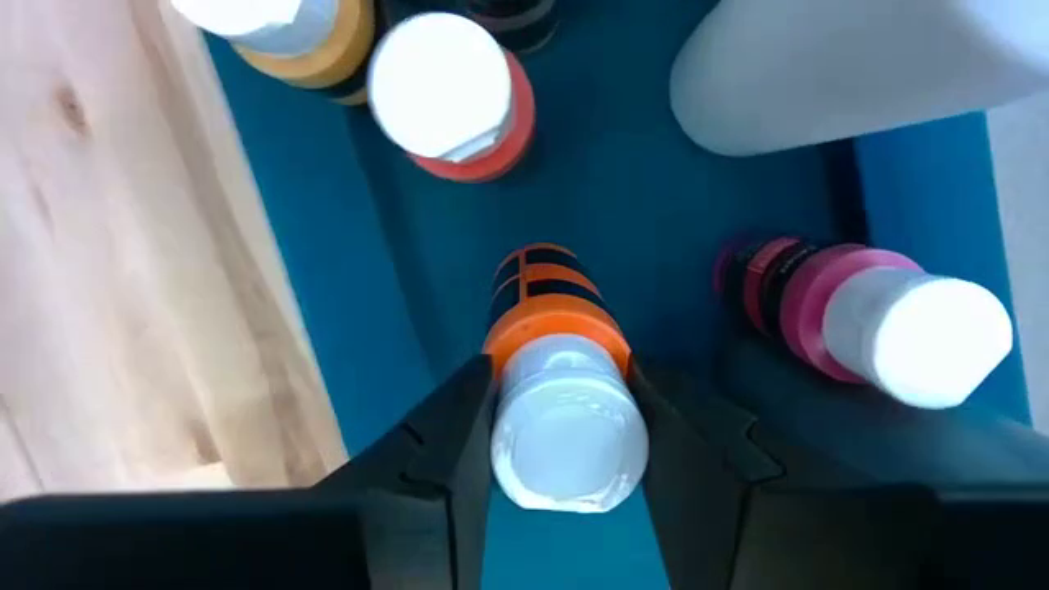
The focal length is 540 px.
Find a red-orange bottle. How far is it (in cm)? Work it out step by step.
Location: (446, 95)
Endpoints: (405, 149), (498, 46)
Size in pixels = sqrt((498 - 405)**2 + (149 - 46)**2) = 139 px
Real size ~ 2.6 cm
Distance from the camera = focal length * real size / size in pixels = 540 * 2.6 / 139 = 10.1 cm
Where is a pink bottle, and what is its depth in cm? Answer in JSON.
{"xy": [867, 312], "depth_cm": 10.9}
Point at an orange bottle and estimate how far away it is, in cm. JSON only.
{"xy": [554, 381], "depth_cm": 8.7}
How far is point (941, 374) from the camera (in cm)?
10.5
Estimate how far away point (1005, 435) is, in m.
0.103
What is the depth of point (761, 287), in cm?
15.5
